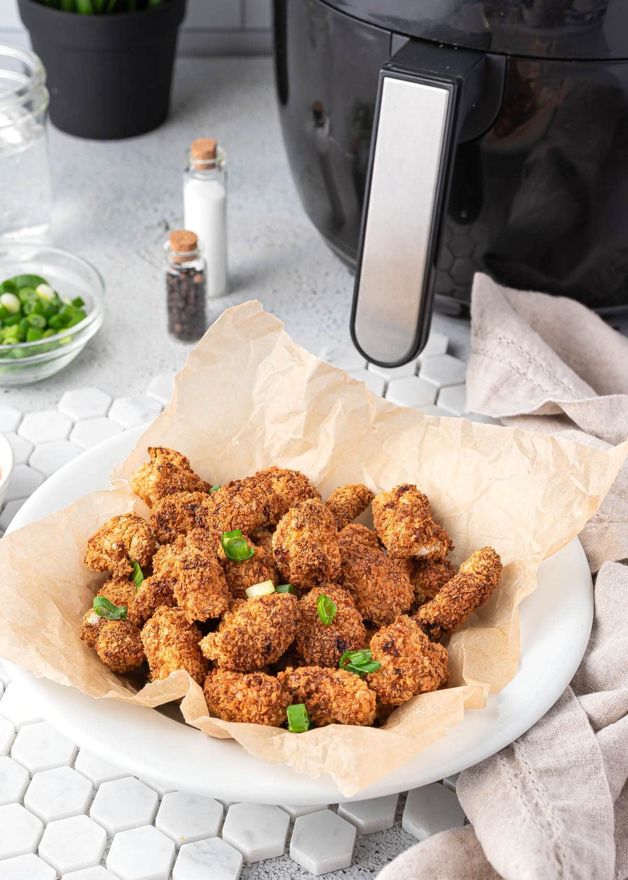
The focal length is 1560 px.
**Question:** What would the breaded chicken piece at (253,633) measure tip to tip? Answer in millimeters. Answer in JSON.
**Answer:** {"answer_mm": 39}

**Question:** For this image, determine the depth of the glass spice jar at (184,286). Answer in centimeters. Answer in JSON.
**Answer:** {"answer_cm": 86.4}

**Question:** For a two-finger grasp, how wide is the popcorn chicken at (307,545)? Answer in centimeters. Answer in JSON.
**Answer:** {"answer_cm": 2.7}

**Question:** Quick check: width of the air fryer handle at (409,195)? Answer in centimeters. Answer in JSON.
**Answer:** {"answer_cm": 3.7}

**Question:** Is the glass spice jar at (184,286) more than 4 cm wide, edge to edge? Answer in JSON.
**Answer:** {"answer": false}

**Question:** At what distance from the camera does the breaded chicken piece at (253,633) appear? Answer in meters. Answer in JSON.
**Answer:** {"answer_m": 0.595}

